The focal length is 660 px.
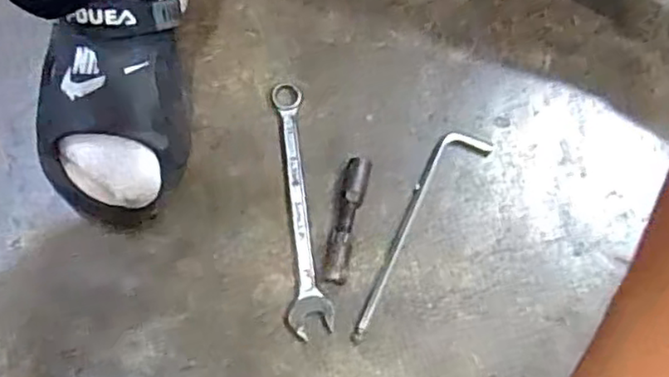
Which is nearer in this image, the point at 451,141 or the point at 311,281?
the point at 311,281

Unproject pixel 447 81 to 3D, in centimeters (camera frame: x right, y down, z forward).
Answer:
(10.0, -9.4, 58.7)

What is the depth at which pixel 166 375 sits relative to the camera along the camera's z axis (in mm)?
493

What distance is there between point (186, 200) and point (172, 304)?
0.08 m

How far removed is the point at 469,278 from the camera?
1.730ft

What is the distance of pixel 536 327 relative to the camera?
0.52 m

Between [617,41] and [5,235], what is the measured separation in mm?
557

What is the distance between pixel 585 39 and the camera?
607mm

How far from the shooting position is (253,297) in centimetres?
51.3

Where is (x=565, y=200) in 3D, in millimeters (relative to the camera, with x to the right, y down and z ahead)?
(193, 10, 554)

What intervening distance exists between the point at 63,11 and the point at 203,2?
0.22m

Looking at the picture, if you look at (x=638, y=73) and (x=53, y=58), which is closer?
(x=53, y=58)

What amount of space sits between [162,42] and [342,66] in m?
0.16

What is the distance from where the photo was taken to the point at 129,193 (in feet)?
1.64

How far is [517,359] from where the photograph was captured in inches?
19.83

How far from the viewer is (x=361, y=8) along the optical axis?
0.60m

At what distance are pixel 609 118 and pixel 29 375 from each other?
0.51 metres

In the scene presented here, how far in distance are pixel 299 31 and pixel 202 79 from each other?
0.316ft

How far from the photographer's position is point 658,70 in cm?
60.2

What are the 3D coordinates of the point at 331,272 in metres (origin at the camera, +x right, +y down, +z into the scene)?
(-0.002, 0.064, 0.507)

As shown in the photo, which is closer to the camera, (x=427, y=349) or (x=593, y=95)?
(x=427, y=349)
